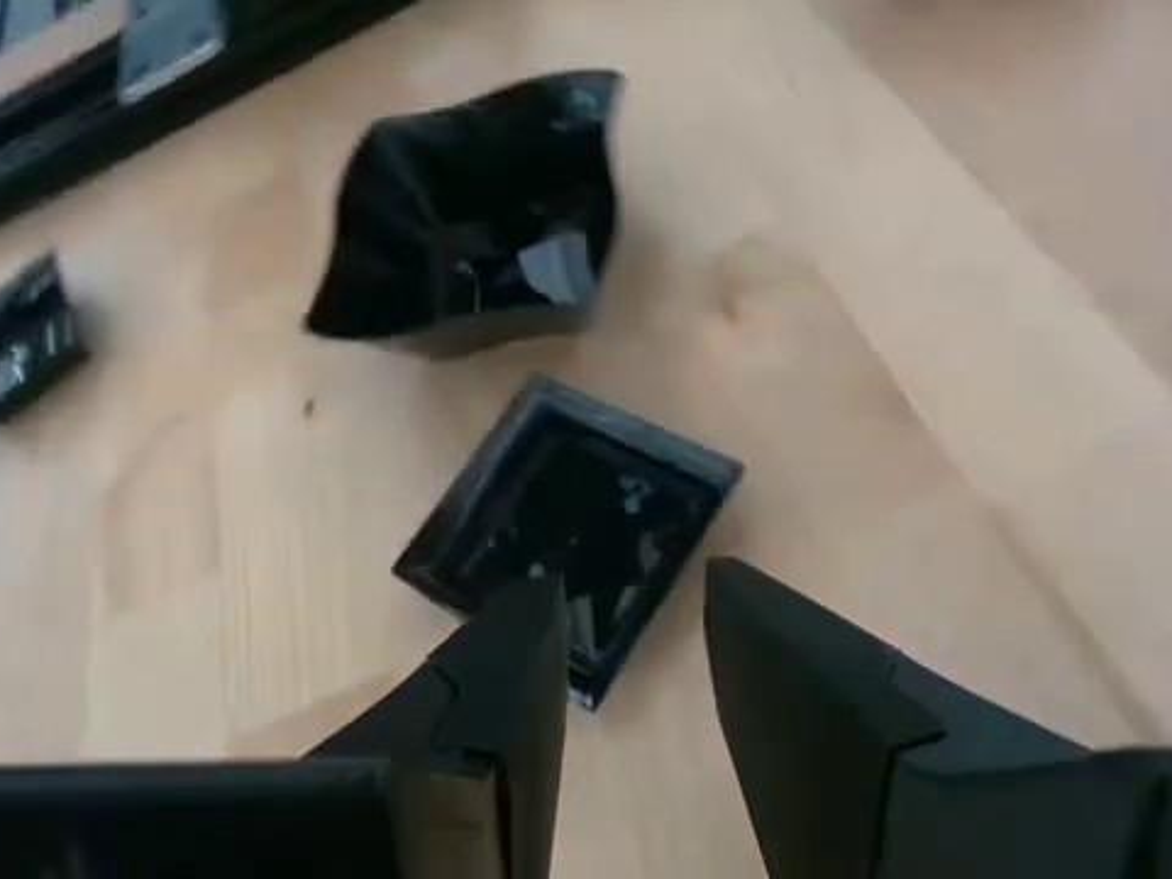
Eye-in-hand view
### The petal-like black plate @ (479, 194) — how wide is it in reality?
7.9 centimeters

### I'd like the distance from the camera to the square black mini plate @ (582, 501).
18.8 centimeters

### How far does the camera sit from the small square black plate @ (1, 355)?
30.1 centimeters

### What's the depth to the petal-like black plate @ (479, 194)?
23.0 centimeters

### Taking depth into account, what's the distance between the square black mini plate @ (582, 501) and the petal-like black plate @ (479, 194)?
10.1 centimeters

